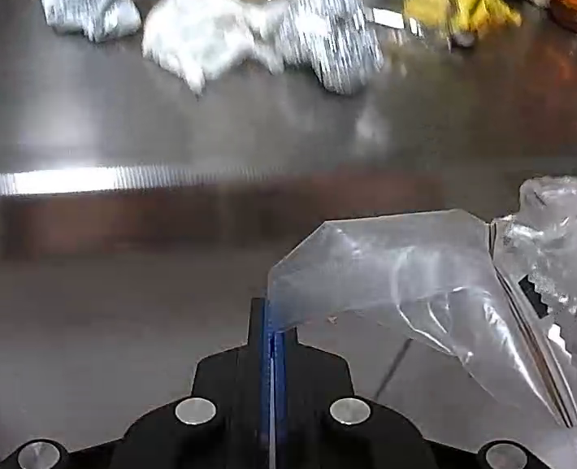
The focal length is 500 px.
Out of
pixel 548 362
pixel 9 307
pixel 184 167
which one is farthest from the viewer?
pixel 9 307

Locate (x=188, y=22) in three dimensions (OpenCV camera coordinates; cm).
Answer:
(-5.1, -10.7, 23.5)

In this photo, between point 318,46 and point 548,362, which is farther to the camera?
point 318,46

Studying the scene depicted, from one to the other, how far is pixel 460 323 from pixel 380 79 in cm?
17.7

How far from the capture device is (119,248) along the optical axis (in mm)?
188

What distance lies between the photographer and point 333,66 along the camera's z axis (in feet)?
0.708

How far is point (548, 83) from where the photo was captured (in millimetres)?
288

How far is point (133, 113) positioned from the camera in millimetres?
201

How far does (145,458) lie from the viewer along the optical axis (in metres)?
0.068

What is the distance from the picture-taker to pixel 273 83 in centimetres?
23.2

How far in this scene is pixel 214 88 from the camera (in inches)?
8.76

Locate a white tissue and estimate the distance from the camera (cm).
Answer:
(193, 41), 22.8 cm

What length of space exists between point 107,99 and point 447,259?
165mm

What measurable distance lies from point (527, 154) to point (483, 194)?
32 mm

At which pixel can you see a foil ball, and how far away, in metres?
(331,49), 0.216 metres

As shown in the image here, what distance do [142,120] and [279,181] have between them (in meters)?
0.065

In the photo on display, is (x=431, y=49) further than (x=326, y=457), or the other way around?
(x=431, y=49)

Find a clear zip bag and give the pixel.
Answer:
(396, 281)

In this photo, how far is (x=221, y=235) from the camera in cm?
19.6

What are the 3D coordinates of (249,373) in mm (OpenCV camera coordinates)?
(-7, 27, 93)
